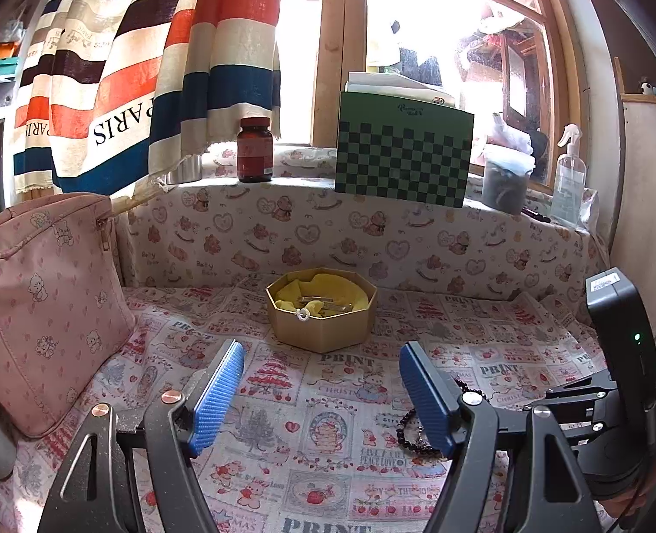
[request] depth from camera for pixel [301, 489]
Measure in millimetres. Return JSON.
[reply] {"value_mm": 129}
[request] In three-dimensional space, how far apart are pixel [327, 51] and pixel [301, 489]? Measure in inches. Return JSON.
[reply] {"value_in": 24.9}
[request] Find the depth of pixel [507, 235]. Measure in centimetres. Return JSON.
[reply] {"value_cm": 35.3}
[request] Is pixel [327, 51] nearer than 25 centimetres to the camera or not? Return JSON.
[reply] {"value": false}
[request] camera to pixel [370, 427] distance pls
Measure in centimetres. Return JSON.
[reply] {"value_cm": 17.9}
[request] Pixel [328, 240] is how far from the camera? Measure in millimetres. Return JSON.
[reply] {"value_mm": 387}
